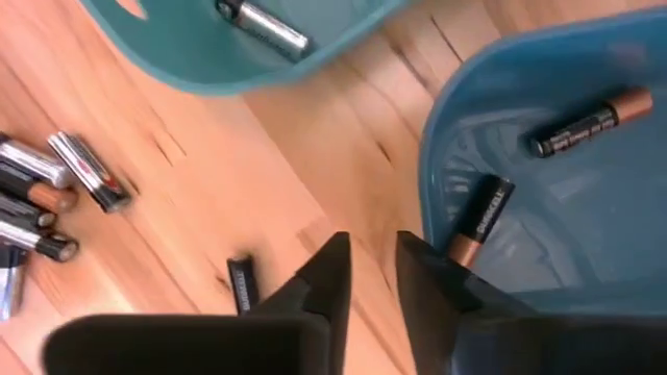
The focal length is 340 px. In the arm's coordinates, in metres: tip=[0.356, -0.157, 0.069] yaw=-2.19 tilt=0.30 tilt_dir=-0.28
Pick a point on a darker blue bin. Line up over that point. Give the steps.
Darker blue bin: at (584, 208)
Spot straight below the gripper: (372, 216)
Offset right in the picture ≈ 0.104 m
Offset up in the picture ≈ 0.005 m
Picture right, in the arm's axes = (cos(yaw), sin(yaw)) = (cos(-2.19), sin(-2.19)) = (-0.580, -0.814)
Picture up, in the arm's axes = (-sin(yaw), cos(yaw)) = (0.814, -0.580)
Move = offset right · picture right + offset up · picture up = 0.104 · (-0.580, -0.814) + 0.005 · (0.814, -0.580) = (-0.056, -0.088) m
New position = tip + move = (0.356, -0.157) + (-0.056, -0.088) = (0.300, -0.245) m
Distance to move = √((-0.056)² + (-0.088)²) = 0.104 m
Already lined up (within 0.02 m)? 0.104 ≥ 0.02, so no
